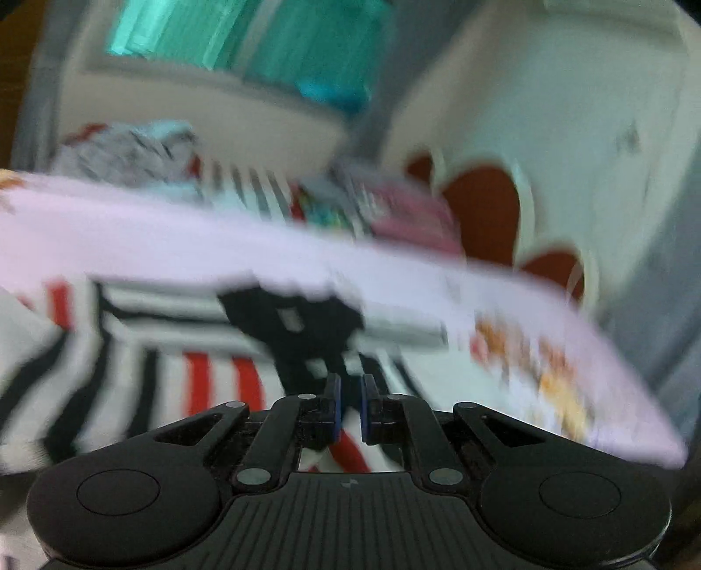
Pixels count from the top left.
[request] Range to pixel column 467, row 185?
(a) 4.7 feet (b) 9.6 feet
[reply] a
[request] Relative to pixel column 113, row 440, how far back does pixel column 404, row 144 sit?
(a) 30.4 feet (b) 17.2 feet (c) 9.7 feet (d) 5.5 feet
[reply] d
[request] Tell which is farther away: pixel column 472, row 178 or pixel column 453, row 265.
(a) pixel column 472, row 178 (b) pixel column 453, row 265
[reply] a
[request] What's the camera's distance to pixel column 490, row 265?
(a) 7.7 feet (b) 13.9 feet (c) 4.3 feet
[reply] c
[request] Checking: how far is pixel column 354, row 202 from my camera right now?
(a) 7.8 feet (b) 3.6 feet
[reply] b
